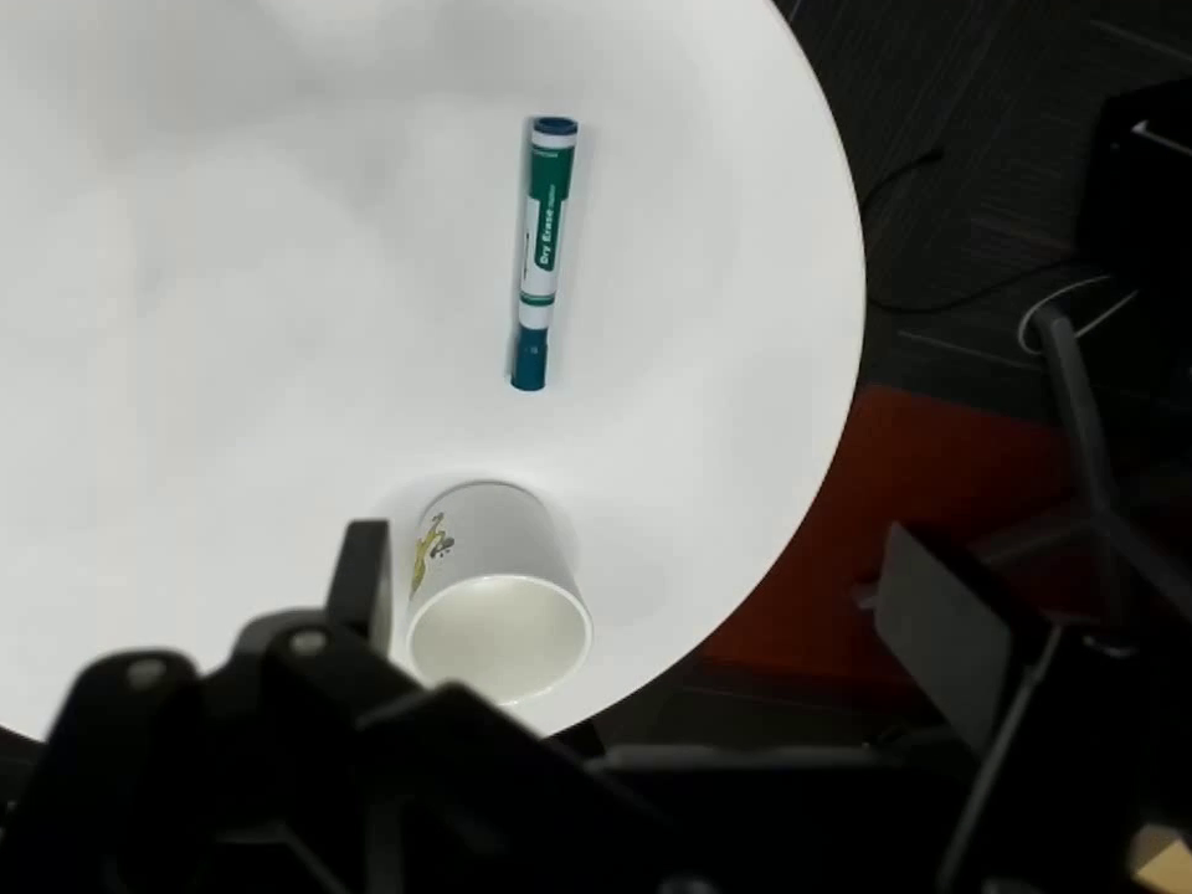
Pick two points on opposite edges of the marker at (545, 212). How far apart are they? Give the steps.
Real size: about 13.2 cm
Endpoints: (525, 390), (556, 116)
Apparent size = sqrt((556 - 525)^2 + (390 - 116)^2) = 276 px
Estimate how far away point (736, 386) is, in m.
0.49
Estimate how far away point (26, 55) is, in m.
0.37
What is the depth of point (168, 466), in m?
0.48
